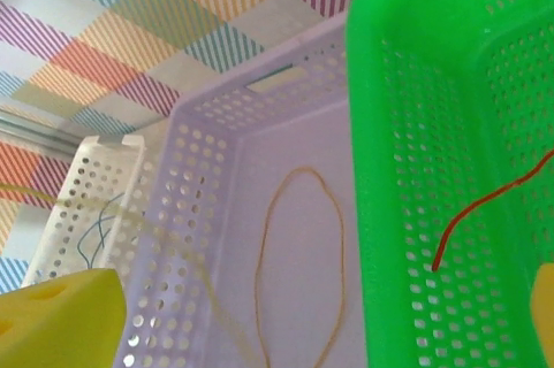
Q: To place the green basket at (417, 130) at the horizontal centre of the image, should we move it left or right?
[A] right
[B] left
A: [B]
Q: To avoid a collision with the purple basket at (222, 177), should the gripper sidestep left or right?
[A] left
[B] right
A: [B]
Q: In comparison to the purple basket at (222, 177), how is the green basket at (417, 130) placed relative to the camera: farther or closer?
[A] farther
[B] closer
A: [B]
